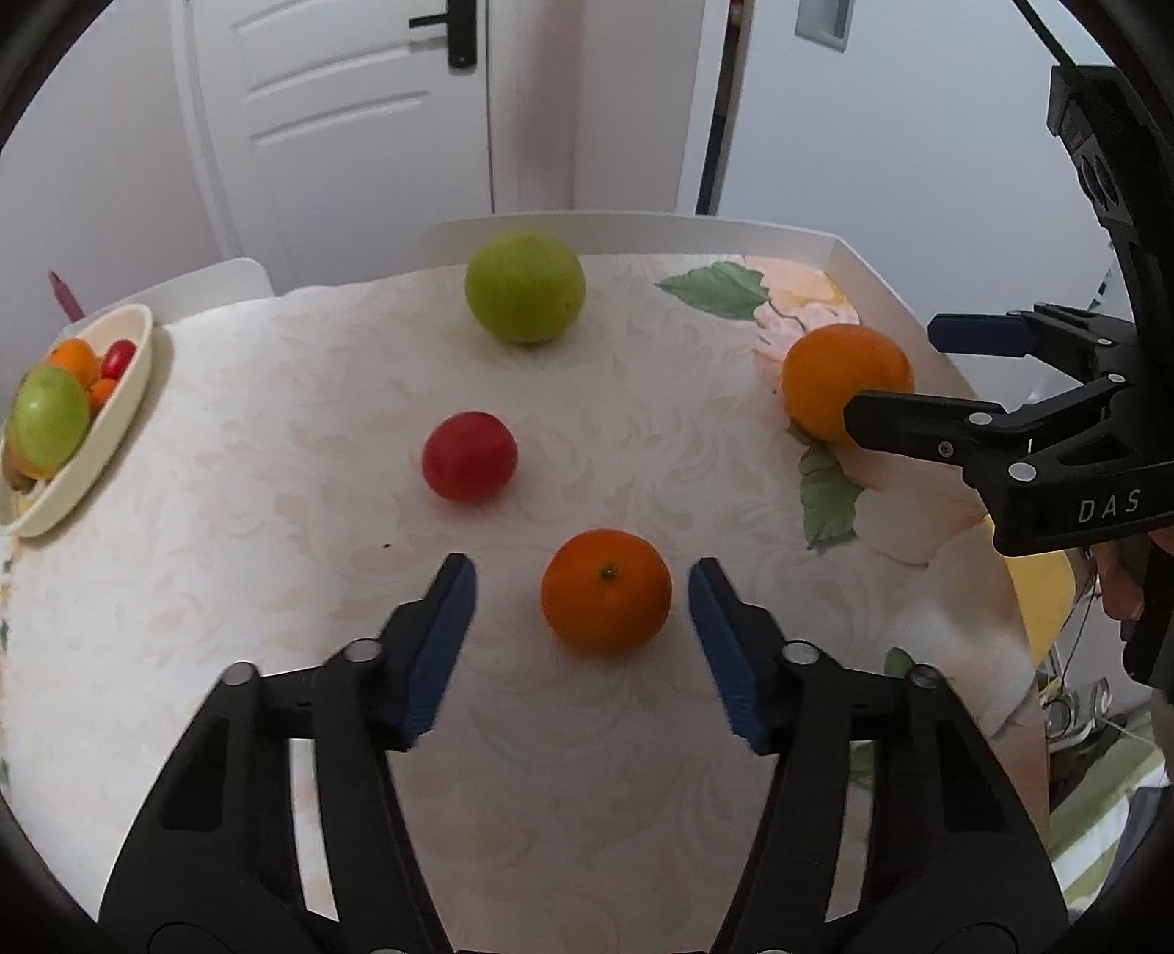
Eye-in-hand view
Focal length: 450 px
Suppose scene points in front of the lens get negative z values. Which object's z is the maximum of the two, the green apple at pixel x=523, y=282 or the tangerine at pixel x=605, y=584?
The tangerine
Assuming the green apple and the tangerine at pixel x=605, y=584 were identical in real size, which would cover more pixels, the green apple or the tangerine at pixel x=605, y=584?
The tangerine
